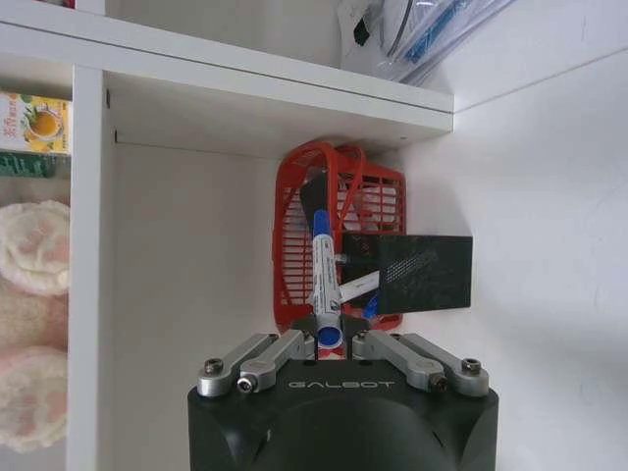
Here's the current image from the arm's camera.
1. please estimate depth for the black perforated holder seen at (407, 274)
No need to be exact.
~35 centimetres
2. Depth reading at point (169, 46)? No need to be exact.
~29 centimetres
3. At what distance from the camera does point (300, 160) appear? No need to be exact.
~53 centimetres
